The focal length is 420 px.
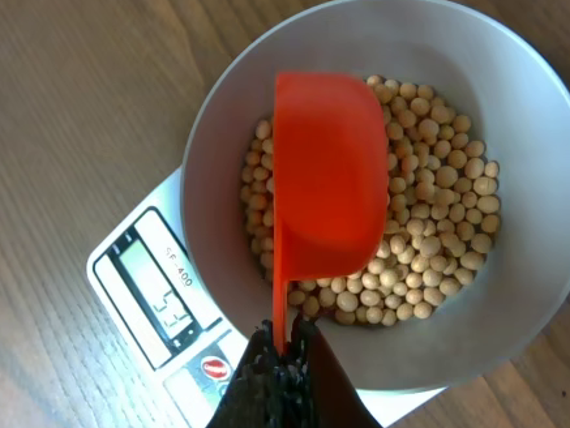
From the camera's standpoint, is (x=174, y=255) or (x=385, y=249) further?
(x=174, y=255)

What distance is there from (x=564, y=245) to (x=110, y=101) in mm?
235

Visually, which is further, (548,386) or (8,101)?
(8,101)

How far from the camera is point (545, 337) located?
186 millimetres

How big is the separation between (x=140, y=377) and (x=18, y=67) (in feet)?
0.687

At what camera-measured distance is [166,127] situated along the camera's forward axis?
23.8 cm

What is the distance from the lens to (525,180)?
13.7 cm

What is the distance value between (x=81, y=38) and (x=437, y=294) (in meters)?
0.248

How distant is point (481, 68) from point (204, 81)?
149mm

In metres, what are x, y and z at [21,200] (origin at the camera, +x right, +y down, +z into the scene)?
(-0.165, -0.009, 0.260)

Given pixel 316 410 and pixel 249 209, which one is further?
pixel 249 209

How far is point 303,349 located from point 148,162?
18.6cm

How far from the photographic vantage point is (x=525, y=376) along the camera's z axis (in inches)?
7.37

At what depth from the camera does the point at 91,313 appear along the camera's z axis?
243mm

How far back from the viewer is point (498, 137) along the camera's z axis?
144mm

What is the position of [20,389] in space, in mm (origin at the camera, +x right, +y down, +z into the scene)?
(-162, 107, 253)

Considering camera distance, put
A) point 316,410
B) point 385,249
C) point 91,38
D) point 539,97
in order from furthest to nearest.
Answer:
point 91,38, point 385,249, point 539,97, point 316,410

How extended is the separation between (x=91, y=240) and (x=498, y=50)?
223 mm

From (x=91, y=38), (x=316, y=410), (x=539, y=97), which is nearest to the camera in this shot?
(x=316, y=410)

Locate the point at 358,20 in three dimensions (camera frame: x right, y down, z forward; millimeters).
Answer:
(23, -62, 135)

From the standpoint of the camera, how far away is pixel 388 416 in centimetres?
18.1

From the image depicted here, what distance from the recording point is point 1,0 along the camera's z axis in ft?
0.896

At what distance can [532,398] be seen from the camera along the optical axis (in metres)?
0.186
